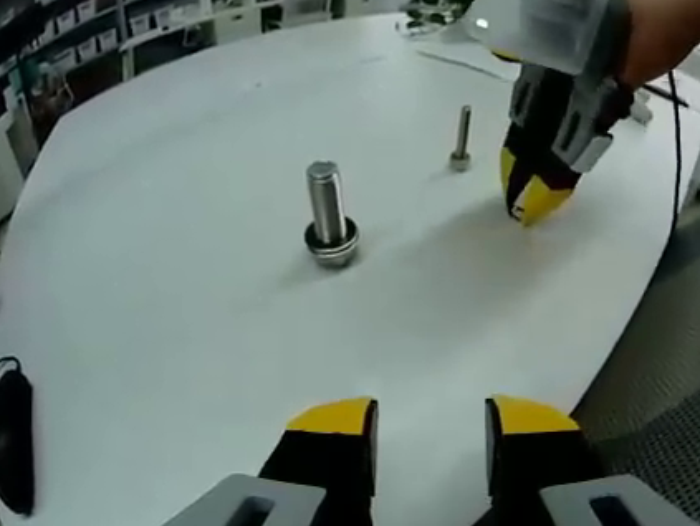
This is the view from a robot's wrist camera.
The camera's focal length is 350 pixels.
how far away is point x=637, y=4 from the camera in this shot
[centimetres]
10.7 centimetres
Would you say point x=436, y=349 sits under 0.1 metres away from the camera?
No
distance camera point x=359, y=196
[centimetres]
28.9 centimetres
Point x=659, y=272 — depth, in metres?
0.207 metres
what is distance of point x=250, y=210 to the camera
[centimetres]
28.7 centimetres
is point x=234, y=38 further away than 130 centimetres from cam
Yes
